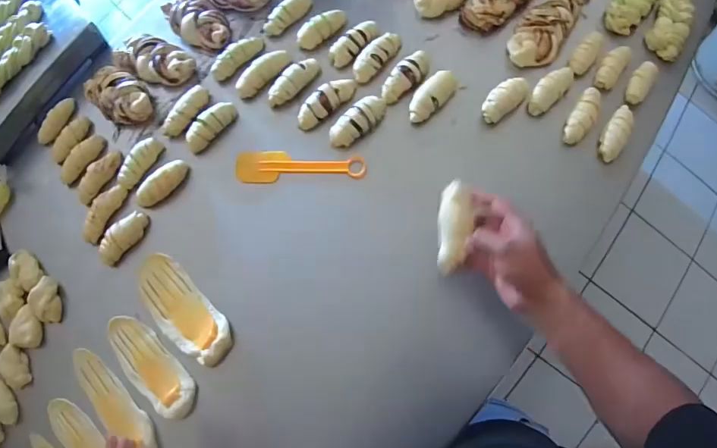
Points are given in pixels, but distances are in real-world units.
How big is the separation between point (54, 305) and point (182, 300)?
0.798ft

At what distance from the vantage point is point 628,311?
133.3 centimetres

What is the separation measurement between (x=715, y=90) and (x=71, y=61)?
7.097ft

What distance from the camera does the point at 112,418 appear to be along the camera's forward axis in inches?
22.71

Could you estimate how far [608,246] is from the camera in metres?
1.371

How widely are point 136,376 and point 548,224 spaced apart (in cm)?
62.7

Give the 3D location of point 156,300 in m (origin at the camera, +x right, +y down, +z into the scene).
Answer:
(-0.298, 0.116, 0.635)

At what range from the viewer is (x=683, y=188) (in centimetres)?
141.1

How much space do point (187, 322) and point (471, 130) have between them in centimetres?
48.8

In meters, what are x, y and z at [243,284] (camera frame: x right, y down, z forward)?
(-0.155, 0.082, 0.610)

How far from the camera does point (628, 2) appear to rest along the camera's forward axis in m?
0.640

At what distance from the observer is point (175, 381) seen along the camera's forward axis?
58.8cm

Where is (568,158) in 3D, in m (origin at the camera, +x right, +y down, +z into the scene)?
(0.305, -0.092, 0.625)

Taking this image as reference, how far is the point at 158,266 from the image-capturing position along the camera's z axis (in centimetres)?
64.8

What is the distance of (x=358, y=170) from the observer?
25.44 inches

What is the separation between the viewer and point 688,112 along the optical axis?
1461 millimetres
